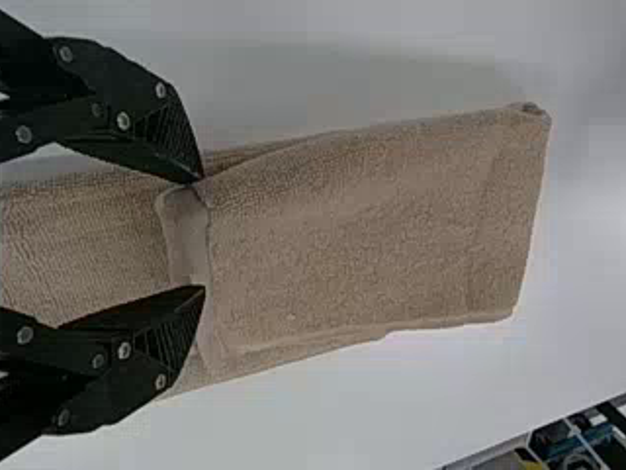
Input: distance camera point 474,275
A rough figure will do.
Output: 31 cm
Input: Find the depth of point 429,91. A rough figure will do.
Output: 26 cm
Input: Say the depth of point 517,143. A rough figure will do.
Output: 27 cm
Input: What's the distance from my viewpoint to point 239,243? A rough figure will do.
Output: 25 cm
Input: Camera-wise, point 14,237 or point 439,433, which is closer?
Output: point 14,237
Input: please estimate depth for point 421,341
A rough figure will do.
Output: 37 cm
